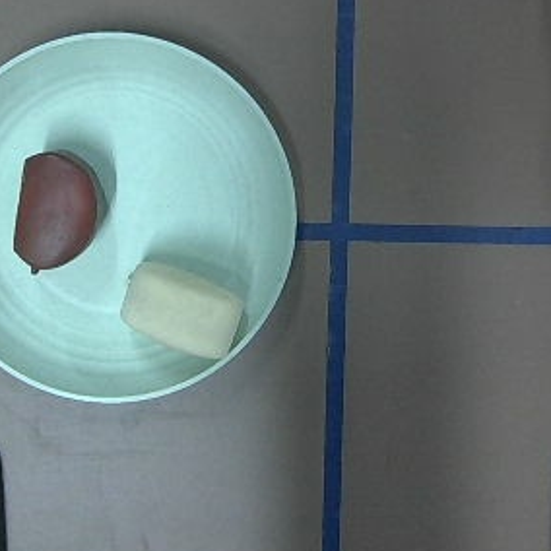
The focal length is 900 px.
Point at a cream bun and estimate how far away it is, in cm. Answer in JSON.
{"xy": [183, 309], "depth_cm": 46.2}
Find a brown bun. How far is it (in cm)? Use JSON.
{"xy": [57, 214], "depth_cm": 46.8}
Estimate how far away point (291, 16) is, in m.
0.506
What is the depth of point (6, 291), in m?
0.508
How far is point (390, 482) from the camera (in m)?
0.514
